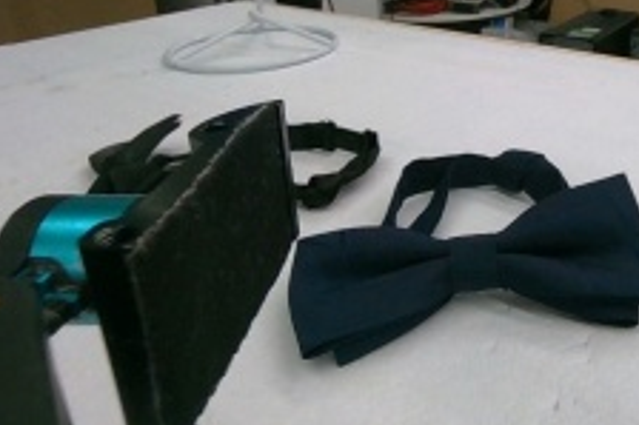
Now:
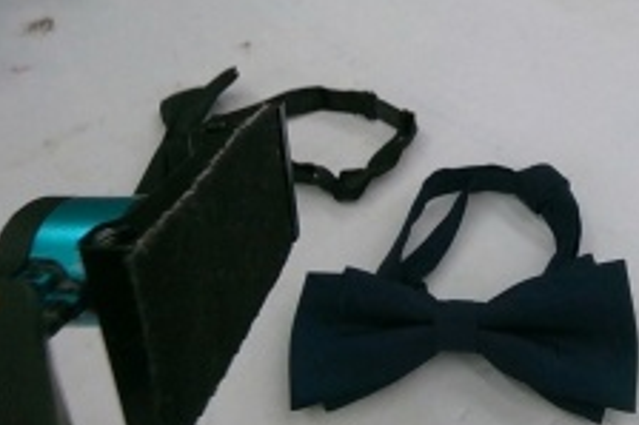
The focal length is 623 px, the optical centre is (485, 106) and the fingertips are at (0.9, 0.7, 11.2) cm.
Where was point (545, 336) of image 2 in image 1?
[565, 254]
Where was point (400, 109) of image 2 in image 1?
[361, 132]
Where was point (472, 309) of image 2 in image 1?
[486, 238]
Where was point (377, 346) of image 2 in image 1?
[390, 283]
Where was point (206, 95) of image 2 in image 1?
[147, 137]
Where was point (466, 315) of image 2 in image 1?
[481, 242]
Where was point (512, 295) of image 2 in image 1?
[524, 219]
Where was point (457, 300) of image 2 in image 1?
[468, 236]
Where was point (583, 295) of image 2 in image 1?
[594, 208]
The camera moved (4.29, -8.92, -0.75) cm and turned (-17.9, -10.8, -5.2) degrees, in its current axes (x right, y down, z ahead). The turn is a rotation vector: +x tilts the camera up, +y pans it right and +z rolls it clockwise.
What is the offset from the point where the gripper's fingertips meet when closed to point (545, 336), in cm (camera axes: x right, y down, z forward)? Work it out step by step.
Match in image 1: (565, 254)
Lens distortion: small
Without the rotation = (565, 254) rotated by (17.9, 10.8, 5.2) degrees = (680, 70)
Disparity in y = 70 - 336 = -266 px
Pixels from centre = 70 - 106 = -36 px
Depth = (focal length · move down - pixels from centre · move ahead) / disparity = (623 · (-8.92) - (-36) · (-0.75)) / (-266) = (-5557.16 - 27) / (-266) = -5584.16 / (-266) = 21.0 cm
Right of the camera = (x - centre x) · depth / focal length = (545 - 485) · 21.0 / 623 = 2.0 cm
Down from the camera = (y - centre y) · depth / focal length = (336 - 106) · 21.0 / 623 = 7.8 cm
Offset = (right, down, depth) - fingertips = (2.0, 7.8, 21.0) - (0.9, 0.7, 11.2) = (1.1, 7.1, 9.8) cm
Between the fingers? no
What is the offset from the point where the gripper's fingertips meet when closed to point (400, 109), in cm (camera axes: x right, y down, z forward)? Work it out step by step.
Match in image 1: (361, 132)
Lens distortion: small
Without the rotation = (361, 132) rotated by (17.9, 10.8, 5.2) degrees = (486, -72)
Disparity in y = -72 - 109 = -181 px
Pixels from centre = -72 - 106 = -178 px
Depth = (focal length · move down - pixels from centre · move ahead) / disparity = (623 · (-8.92) - (-178) · (-0.75)) / (-181) = (-5557.16 - 133.5) / (-181) = -5690.66 / (-181) = 31.4 cm
Right of the camera = (x - centre x) · depth / focal length = (400 - 485) · 31.4 / 623 = -4.3 cm
Down from the camera = (y - centre y) · depth / focal length = (109 - 106) · 31.4 / 623 = 0.2 cm
Offset = (right, down, depth) - fingertips = (-4.3, 0.2, 31.4) - (0.9, 0.7, 11.2) = (-5.2, -0.5, 20.2) cm
Between the fingers? no
